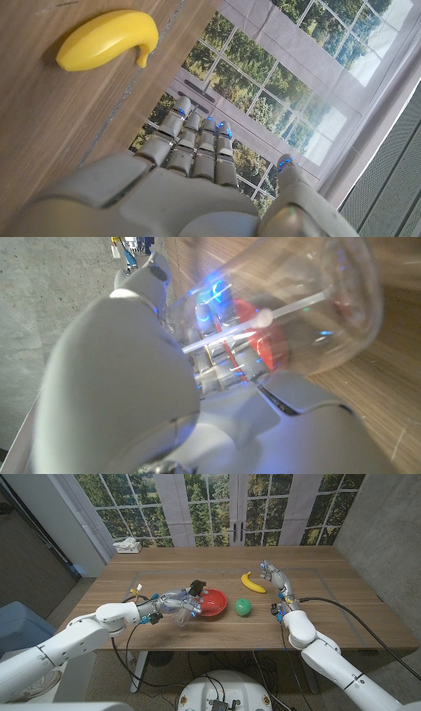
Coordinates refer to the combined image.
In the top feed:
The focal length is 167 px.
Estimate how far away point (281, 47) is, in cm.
66.0
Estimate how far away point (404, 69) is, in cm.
75.6
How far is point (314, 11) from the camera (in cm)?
66.5
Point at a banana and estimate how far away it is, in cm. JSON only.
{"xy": [108, 39], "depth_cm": 17.5}
